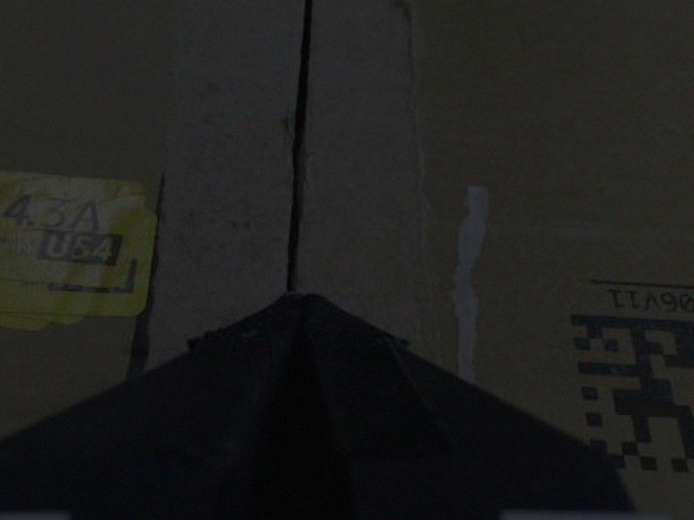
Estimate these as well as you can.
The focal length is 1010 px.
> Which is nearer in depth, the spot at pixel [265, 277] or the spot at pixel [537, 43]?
The spot at pixel [265, 277]
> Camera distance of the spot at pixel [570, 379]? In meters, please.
0.178 m
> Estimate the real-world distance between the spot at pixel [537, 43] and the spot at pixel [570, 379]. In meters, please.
0.077 m
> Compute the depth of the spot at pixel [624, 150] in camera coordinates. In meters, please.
0.201 m
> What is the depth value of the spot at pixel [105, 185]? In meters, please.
0.188 m
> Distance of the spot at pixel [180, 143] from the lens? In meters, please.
0.193 m
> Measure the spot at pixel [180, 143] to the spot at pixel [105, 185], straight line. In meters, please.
0.017 m
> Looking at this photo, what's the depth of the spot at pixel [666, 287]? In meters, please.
0.188 m
